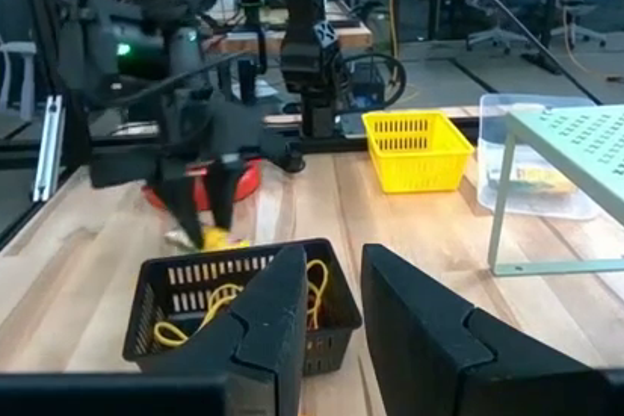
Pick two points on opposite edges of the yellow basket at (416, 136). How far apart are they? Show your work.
Actual size: about 11.8 cm
Edge pixels: (371, 153), (473, 148)
Apparent size = sqrt((473 - 371)^2 + (153 - 148)^2) = 102 px
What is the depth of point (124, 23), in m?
0.388
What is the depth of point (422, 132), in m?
0.696
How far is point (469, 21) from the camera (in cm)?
429.4
